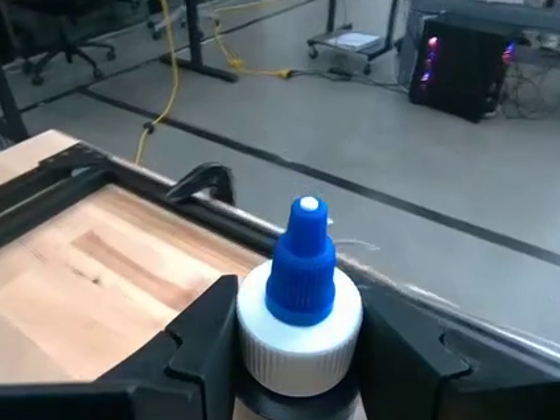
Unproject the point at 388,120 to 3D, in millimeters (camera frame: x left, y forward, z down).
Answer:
(-649, 2622, -533)

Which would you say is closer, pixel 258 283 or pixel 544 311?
pixel 258 283

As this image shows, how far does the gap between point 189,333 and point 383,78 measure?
3.327m

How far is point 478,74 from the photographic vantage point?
252.5cm

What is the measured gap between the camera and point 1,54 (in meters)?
3.051

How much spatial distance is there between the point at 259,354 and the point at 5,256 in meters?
0.417

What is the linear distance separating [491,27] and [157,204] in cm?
262.3

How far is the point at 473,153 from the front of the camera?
2.343 metres

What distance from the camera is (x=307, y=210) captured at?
0.078 m

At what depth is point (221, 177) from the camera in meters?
0.475

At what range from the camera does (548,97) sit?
115.24 inches

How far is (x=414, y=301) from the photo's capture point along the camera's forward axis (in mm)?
350

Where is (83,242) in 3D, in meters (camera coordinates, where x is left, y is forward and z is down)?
(0.199, 0.421, 0.033)

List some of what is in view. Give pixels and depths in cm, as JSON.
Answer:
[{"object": "blue-capped bottle", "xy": [299, 311], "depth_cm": 8.2}]

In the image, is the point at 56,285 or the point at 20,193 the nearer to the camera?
the point at 56,285

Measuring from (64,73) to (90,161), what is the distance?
3.188m

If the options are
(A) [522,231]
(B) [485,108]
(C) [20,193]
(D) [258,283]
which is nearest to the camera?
(D) [258,283]

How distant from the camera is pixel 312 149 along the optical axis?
2.337 metres
